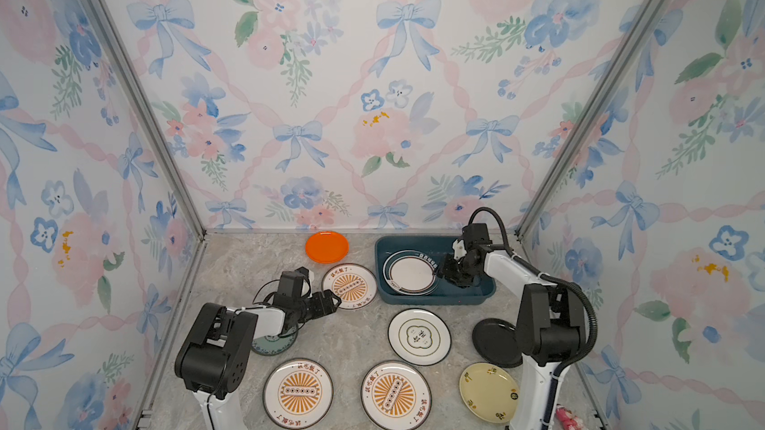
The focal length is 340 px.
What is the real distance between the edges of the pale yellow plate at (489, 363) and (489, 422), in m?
0.150
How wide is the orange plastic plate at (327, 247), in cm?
15.4
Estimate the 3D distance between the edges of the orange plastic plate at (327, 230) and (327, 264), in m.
0.130
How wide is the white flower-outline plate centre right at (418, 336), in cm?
18.4
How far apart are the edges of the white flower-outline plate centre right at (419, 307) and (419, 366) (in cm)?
17.6
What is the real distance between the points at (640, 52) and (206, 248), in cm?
132.3
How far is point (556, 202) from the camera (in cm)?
109.2
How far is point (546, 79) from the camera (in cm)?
86.3
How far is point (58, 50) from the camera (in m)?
0.645
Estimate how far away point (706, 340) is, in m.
0.625
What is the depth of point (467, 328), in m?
0.982
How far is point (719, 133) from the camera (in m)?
0.612
